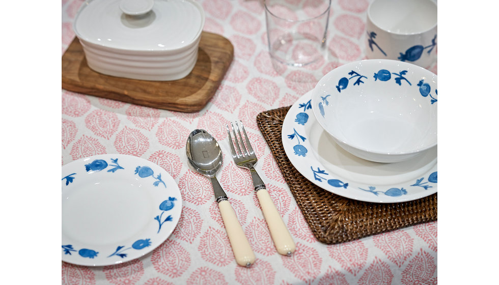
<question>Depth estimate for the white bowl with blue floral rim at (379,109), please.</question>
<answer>The depth is 0.962 m.</answer>
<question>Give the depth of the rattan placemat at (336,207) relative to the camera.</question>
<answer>The depth is 0.867 m.</answer>
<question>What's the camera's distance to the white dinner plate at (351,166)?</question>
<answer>Approximately 0.901 m.</answer>
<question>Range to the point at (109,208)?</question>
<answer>It's about 0.872 m away.</answer>
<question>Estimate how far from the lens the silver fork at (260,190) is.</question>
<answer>0.880 m.</answer>
